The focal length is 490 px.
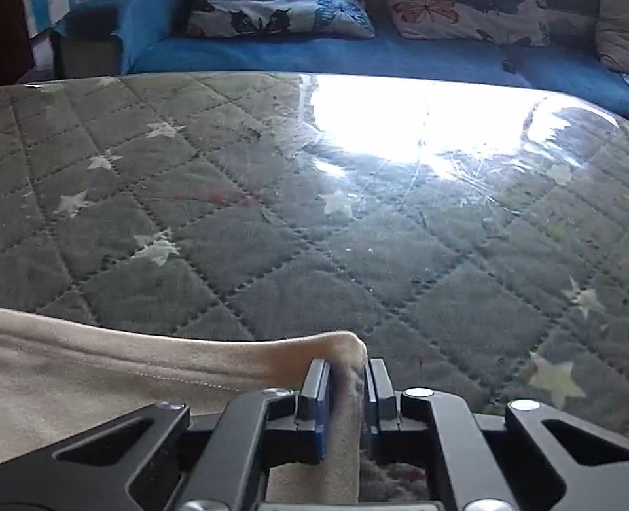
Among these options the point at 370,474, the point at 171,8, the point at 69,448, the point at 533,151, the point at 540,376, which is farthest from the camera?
the point at 171,8

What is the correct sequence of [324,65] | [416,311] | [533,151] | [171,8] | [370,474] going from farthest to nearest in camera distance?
[171,8] → [324,65] → [533,151] → [416,311] → [370,474]

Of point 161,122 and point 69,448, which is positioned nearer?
point 69,448

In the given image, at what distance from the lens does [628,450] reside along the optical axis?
65 mm

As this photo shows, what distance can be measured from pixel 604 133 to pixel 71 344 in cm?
39.4

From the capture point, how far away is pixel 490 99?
366 mm

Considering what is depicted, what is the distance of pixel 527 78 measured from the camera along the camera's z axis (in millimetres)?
1282

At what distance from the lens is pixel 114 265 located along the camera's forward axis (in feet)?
0.734

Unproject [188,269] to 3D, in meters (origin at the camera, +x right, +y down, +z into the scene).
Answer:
(-0.059, 0.007, 0.222)

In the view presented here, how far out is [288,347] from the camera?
0.542ft

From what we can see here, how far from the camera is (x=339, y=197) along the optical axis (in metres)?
0.263

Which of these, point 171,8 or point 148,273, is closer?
point 148,273

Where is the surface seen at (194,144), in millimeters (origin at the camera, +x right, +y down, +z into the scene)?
(-79, -72, 305)

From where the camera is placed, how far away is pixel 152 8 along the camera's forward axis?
1276mm

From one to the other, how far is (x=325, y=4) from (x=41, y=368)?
1.516 m

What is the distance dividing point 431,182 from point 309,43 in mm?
1243

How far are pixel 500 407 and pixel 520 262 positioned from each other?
0.086 metres

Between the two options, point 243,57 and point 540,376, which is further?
point 243,57

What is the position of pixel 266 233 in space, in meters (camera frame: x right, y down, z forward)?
(-0.024, -0.011, 0.241)

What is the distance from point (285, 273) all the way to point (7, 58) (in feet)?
8.582

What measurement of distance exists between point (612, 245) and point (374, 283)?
0.143 m

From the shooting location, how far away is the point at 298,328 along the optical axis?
199mm

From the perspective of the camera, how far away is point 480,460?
0.233 feet
